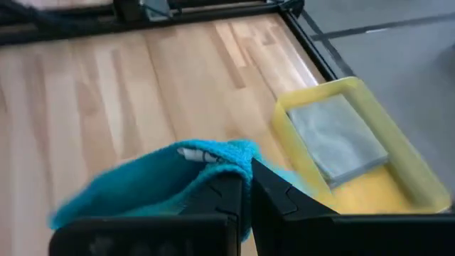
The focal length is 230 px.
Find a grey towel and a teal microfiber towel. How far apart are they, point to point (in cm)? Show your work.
Grey towel: at (346, 150), depth ≈ 41.2 cm
Teal microfiber towel: at (147, 188), depth ≈ 9.7 cm
Gap across the image ≈ 24.9 cm
Depth gap = 41.2 - 9.7 = 31.5 cm
Distance = √(gap across the image² + depth gap²) = √(24.9² + 31.5²) = 40.2 cm
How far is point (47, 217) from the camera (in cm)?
30.7
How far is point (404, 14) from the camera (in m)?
2.337
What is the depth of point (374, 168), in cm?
40.9
